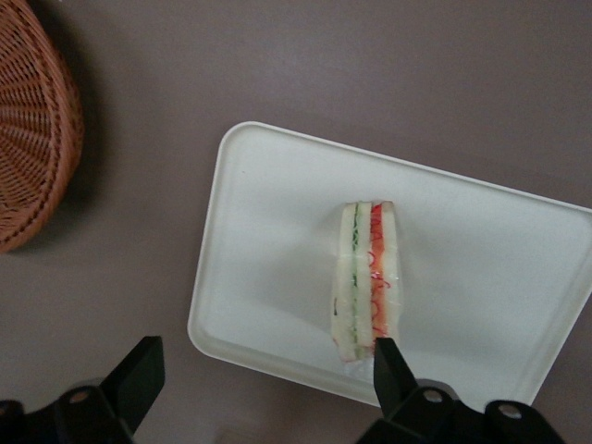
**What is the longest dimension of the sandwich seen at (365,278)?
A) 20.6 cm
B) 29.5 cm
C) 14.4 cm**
C

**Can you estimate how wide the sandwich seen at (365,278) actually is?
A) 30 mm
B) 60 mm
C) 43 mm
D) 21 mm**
B

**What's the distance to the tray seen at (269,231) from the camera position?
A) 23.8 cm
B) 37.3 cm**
B

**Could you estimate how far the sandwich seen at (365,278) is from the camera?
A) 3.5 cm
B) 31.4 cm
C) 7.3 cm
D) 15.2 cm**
B

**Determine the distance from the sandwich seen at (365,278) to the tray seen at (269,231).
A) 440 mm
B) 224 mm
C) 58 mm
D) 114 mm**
D

